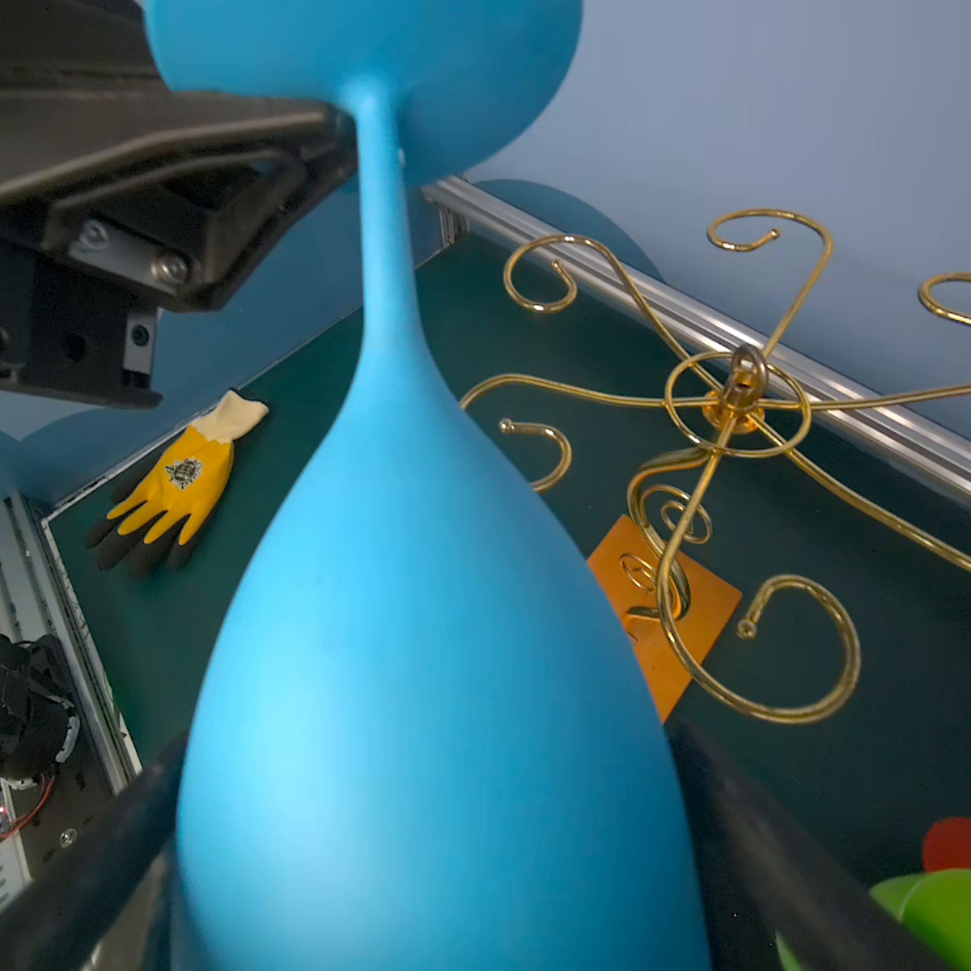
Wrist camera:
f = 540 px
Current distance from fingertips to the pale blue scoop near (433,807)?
4 cm
